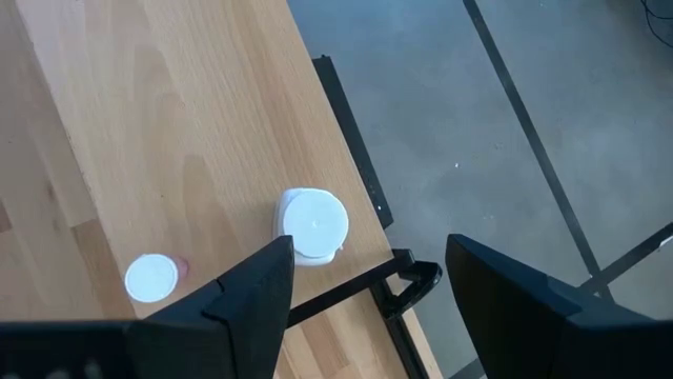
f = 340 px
If an object sitting exactly at the photo's centre swapped places with the white cap located at 150,279, which way would that object move, right or left?
Answer: Left
Passing an item from the spot of the pale round cap located at 313,215 to the spot of the white cap located at 150,279, which image direction does it move: right or left?
Answer: Left
